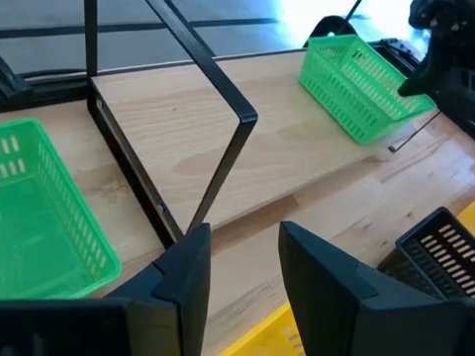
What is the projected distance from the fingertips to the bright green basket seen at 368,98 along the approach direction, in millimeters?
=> about 284 millimeters
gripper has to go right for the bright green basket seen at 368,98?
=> yes
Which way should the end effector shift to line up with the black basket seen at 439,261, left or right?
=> right
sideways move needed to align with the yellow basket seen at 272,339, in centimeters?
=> right: 3.9 centimeters
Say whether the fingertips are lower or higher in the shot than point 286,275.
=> higher
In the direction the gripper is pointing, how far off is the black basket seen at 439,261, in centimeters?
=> about 22.9 centimeters
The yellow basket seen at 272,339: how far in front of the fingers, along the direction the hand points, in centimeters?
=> about 11.6 centimeters
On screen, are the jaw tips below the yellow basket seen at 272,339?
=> no
